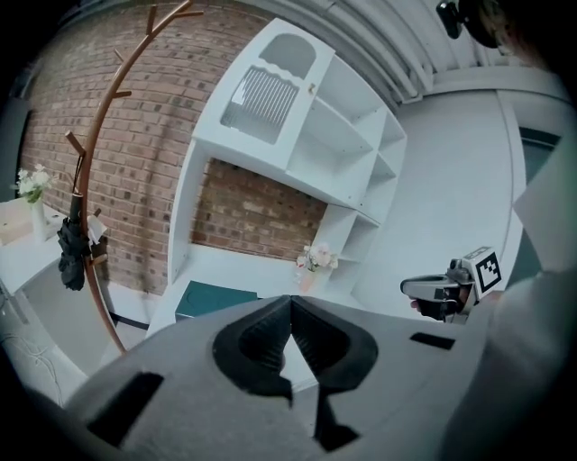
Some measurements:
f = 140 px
[request] Need depth of pixel (375, 270) from the camera.
[reply] roughly 98.9 centimeters
[request] Is it pixel (315, 278) or pixel (210, 186) that's closer to the camera?
[reply] pixel (210, 186)
[request] Can you tell me whether pixel (337, 291) or pixel (284, 119) is closer to the camera?
[reply] pixel (284, 119)
[request] What's the depth to pixel (343, 302)?
[reply] roughly 72.3 centimeters
[request] Need depth of pixel (335, 239) from the camera.
[reply] roughly 69.8 centimeters
